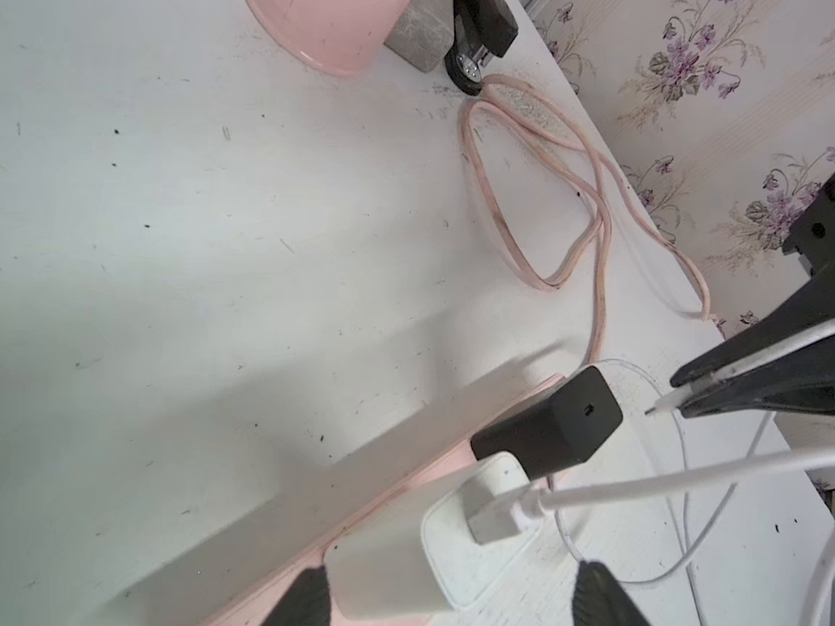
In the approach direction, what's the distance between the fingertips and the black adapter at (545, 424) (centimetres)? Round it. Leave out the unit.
9
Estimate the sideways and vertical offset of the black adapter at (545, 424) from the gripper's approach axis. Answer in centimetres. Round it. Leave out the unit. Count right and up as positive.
4, -4
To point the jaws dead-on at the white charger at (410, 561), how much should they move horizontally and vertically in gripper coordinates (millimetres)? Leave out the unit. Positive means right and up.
-12, -26
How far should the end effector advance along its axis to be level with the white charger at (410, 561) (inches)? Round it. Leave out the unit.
1
